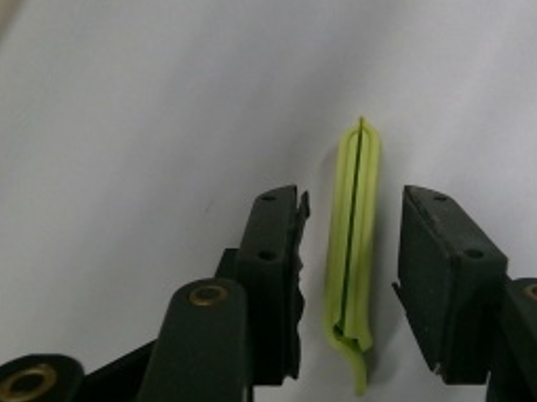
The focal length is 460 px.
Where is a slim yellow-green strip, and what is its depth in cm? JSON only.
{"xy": [352, 234], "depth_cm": 10.1}
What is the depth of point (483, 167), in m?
0.119
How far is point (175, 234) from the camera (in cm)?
13.1
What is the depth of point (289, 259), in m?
0.083
